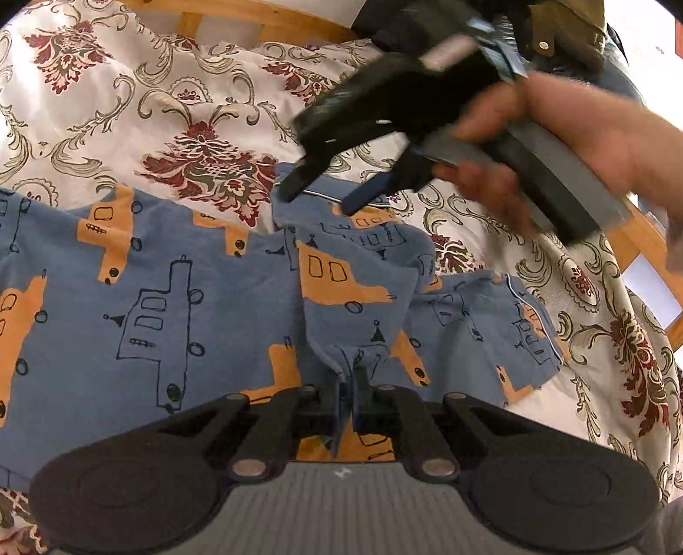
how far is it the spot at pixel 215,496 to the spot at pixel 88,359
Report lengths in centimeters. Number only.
13
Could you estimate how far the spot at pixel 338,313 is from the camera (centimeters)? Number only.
21
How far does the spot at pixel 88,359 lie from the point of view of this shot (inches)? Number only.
5
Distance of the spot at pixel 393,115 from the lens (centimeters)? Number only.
18
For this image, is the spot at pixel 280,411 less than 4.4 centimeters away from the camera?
no
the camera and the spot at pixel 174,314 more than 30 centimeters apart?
no
